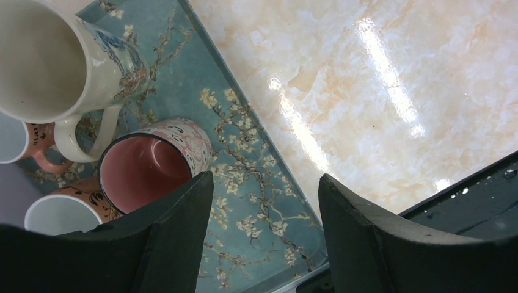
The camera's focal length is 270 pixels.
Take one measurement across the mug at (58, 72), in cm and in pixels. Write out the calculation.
Physical size ≈ 8.9 cm
Edges: (34, 123), (84, 21)
Size in the image = √((84 - 34)² + (123 - 21)²) = 114 px
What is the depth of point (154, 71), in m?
0.33
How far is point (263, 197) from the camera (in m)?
0.37
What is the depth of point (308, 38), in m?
0.33
